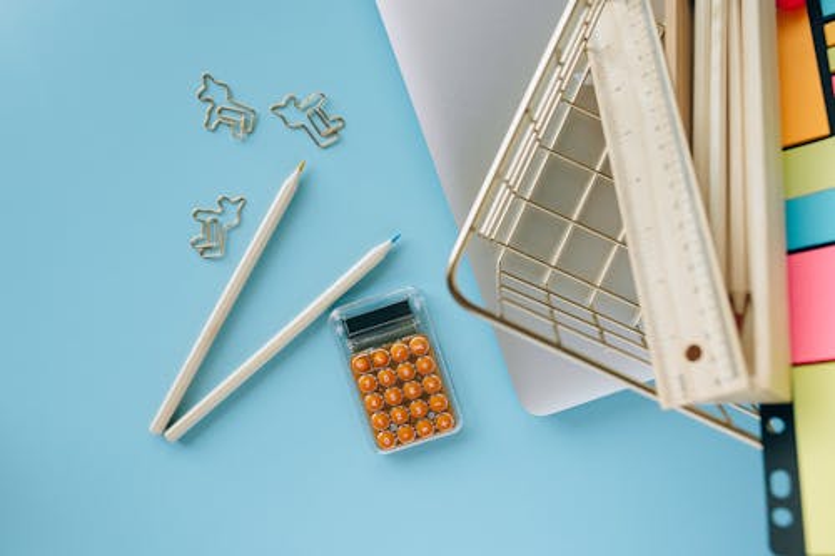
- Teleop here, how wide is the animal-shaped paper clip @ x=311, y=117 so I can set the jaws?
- About 2.3 centimetres across.
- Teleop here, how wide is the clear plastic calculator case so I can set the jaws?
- About 5.5 centimetres across.
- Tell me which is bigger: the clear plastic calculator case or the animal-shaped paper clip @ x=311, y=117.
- The clear plastic calculator case, in real size.
